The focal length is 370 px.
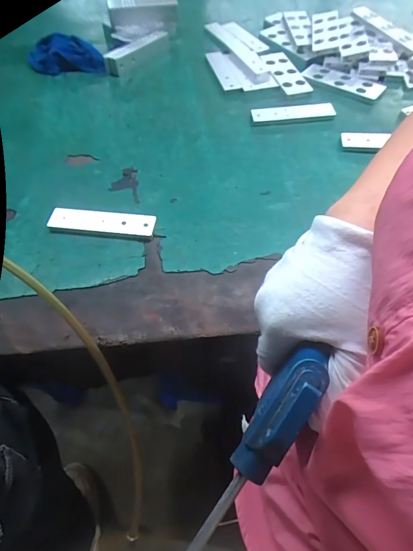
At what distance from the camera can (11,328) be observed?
0.44 metres

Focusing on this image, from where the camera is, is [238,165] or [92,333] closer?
[92,333]

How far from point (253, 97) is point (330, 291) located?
24.51 inches

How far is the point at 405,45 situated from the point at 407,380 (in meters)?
0.87

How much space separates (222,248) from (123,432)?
77.0 cm

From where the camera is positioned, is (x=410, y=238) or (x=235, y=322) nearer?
(x=410, y=238)

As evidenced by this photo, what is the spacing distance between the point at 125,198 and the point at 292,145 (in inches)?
12.14

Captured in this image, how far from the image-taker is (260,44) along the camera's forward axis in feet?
2.68

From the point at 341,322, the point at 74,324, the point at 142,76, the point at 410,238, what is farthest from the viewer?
the point at 142,76

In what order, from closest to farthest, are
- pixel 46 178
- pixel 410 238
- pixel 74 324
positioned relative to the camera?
pixel 410 238 < pixel 74 324 < pixel 46 178

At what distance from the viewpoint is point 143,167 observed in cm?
61.4

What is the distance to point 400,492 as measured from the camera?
0.13m

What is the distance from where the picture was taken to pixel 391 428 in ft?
0.46

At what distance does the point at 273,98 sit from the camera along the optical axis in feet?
2.32

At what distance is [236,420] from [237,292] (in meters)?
0.70

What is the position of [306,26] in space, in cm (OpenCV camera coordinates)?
(21.9, -54.9, 80.8)

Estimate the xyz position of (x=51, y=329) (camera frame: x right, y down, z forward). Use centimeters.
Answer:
(-18.9, 6.6, 44.6)

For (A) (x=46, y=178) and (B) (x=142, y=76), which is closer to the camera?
(A) (x=46, y=178)

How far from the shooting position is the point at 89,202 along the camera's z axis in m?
0.57

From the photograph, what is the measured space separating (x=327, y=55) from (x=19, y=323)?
30.12 inches

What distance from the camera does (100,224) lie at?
531 millimetres

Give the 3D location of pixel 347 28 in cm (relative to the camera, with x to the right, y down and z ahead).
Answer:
(29.6, -51.8, 77.0)

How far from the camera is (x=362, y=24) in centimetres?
77.2
